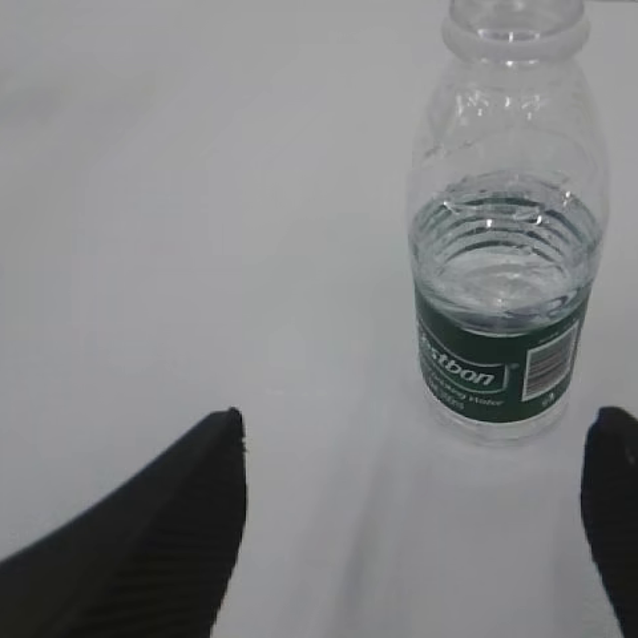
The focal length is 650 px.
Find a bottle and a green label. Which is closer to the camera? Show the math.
Bottle: pixel (508, 205), depth ~ 17.4 cm
Green label: pixel (496, 379), depth ~ 20.9 cm
Compare the depths: 17.4 < 20.9
Closer: bottle
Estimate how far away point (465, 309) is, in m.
0.189
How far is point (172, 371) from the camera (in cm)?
28.5
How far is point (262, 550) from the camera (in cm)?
23.1
